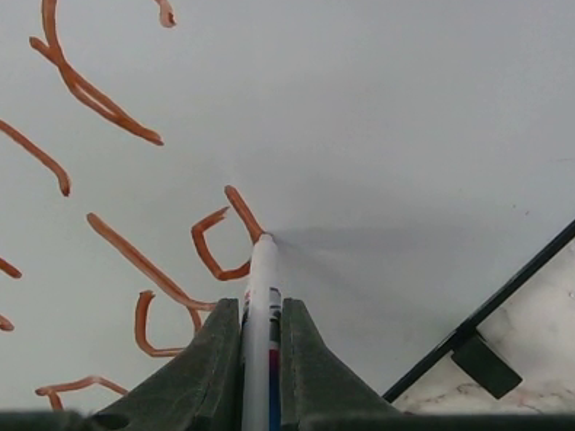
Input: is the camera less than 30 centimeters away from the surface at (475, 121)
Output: Yes
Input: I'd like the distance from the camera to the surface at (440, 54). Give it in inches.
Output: 6.8 inches
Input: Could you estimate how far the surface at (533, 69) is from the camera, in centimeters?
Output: 18.0 centimeters
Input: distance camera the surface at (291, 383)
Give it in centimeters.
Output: 9.2 centimeters
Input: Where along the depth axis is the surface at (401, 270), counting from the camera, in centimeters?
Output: 20.7 centimeters
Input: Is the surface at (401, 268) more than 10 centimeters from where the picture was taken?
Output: Yes
